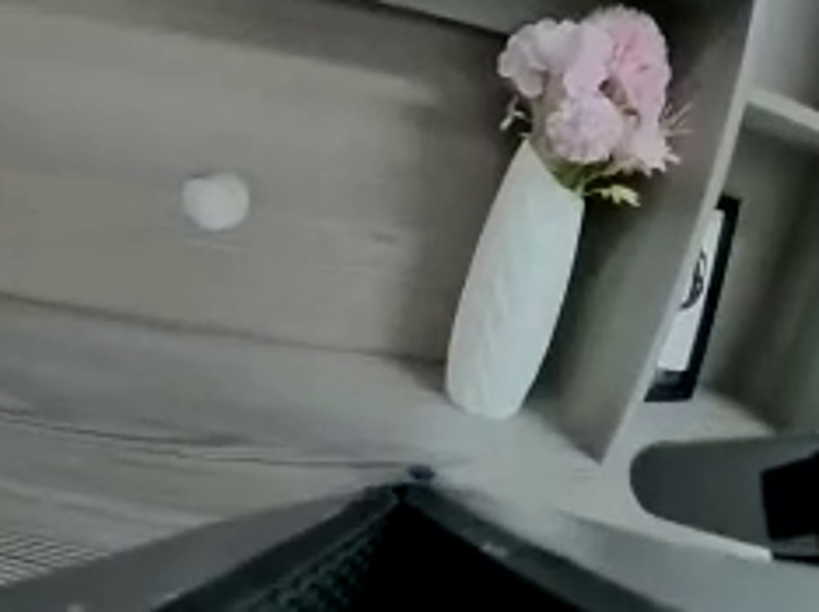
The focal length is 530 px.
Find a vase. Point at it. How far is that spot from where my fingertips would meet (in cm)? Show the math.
Where the fingertips would meet: pixel (423, 474), depth ≈ 11.0 cm
Vase: pixel (526, 250), depth ≈ 34.7 cm
Ahead = object depth − fingertip depth = 34.7 − 11.0 = 23.7 cm
Right of the fingertips ≈ 8.5 cm
Down from the fingertips ≈ -4.1 cm
Distance = √(ahead² + right² + down²) = √(23.7² + 8.5² + (-4.1)²) = 25.5 cm
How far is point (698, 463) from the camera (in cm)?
13.9
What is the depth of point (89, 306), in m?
0.391
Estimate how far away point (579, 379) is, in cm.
39.0
